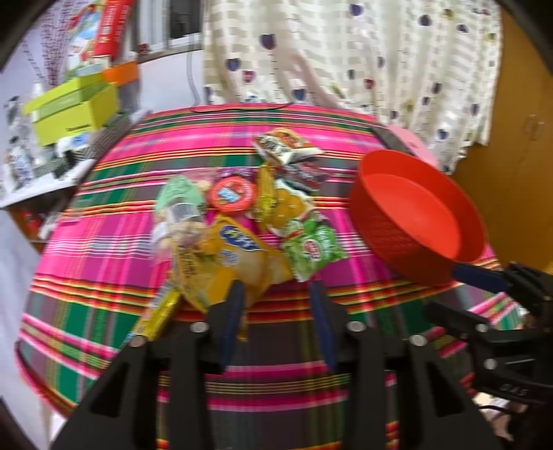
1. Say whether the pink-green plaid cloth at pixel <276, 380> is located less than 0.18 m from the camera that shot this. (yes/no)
yes
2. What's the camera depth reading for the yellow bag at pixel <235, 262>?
0.146 m
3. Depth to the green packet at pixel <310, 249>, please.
0.180 m
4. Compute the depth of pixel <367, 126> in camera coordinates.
0.525 m
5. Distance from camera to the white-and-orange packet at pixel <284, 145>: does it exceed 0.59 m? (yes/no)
no
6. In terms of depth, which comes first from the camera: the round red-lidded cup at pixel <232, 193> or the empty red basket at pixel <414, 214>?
the round red-lidded cup
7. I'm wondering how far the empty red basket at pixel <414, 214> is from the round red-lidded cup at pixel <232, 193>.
0.256 m
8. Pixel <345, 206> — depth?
0.271 m
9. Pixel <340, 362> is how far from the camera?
0.062 m
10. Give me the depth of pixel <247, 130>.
0.417 m
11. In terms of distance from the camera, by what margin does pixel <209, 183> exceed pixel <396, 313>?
0.041 m
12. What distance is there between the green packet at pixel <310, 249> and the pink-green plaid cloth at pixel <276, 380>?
0.113 m
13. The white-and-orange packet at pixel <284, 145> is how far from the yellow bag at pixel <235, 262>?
0.199 m
